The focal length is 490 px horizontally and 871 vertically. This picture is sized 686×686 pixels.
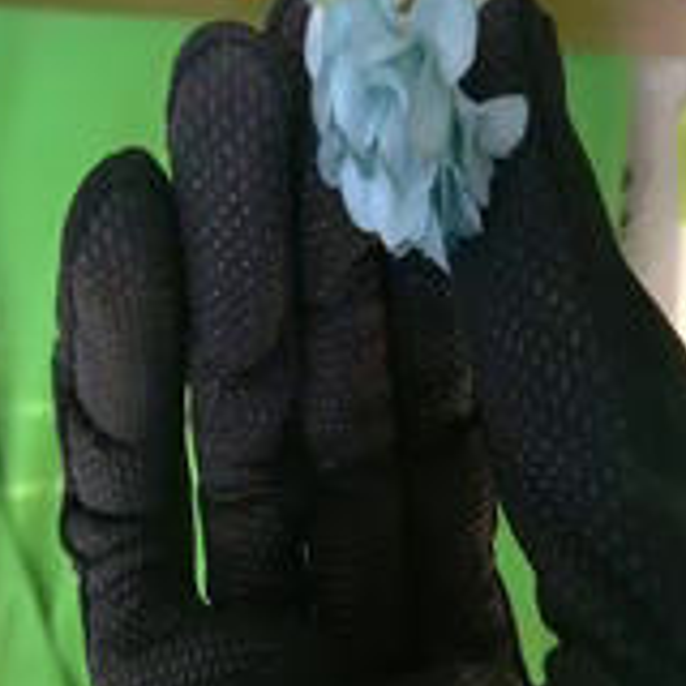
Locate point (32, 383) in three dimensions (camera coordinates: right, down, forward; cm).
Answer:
(-74.2, 5.5, 111.6)

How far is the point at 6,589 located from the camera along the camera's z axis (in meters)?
1.122

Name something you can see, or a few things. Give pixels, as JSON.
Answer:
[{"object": "pale blue flower", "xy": [400, 100]}]

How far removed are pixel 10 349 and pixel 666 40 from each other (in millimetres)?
1259

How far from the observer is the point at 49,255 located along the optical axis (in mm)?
1106

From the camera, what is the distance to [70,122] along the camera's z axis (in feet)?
3.599

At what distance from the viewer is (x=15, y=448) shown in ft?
3.641

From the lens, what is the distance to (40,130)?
3.544 feet

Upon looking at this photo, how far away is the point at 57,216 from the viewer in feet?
3.622

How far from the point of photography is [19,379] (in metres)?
1.105

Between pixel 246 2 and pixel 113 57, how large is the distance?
94.8cm

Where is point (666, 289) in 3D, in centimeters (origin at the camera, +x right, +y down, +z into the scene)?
(185.3, -17.1, 284.7)

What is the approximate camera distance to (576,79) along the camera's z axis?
1329 millimetres
